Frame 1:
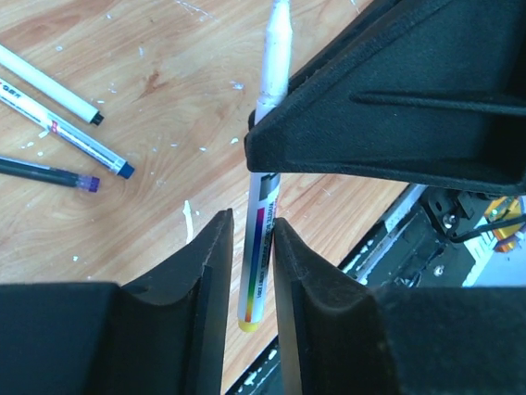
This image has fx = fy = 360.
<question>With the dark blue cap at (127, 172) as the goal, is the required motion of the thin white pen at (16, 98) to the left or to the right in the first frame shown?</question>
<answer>Right.</answer>
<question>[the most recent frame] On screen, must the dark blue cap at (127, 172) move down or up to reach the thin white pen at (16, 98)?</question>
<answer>Up.</answer>
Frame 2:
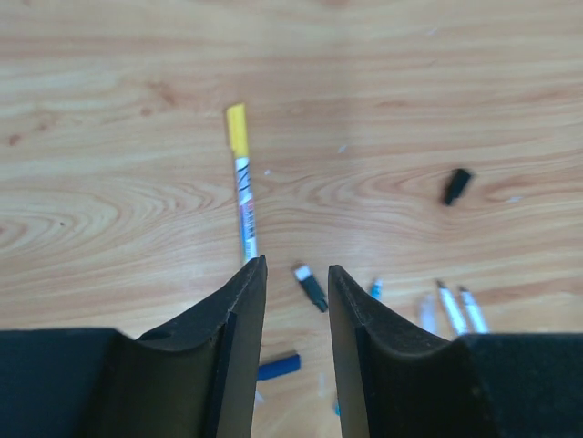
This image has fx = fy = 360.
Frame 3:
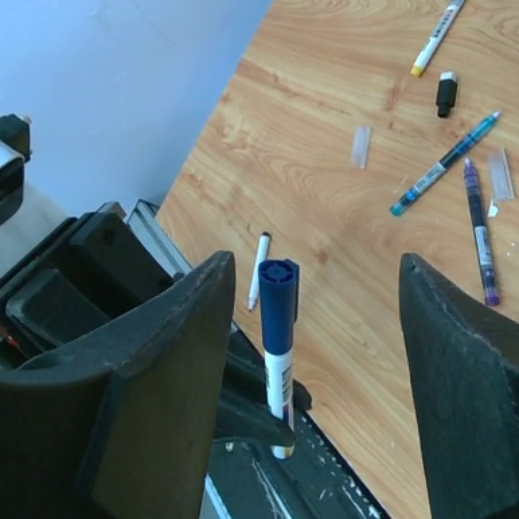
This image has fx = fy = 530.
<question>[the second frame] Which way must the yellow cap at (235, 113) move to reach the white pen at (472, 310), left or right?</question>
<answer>Right.</answer>
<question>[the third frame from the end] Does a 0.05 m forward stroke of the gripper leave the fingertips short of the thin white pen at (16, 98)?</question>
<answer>Yes.</answer>
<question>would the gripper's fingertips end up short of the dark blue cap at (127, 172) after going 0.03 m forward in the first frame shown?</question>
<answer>Yes.</answer>
